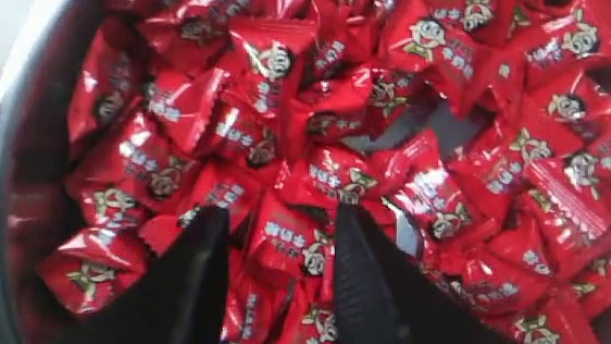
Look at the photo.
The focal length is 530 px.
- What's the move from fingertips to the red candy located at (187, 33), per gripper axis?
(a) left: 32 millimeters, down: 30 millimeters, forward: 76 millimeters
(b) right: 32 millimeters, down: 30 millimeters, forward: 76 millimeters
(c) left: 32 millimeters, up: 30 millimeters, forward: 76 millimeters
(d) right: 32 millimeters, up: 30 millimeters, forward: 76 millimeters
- c
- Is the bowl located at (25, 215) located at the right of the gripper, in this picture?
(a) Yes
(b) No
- b
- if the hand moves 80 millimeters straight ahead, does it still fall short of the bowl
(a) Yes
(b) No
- b
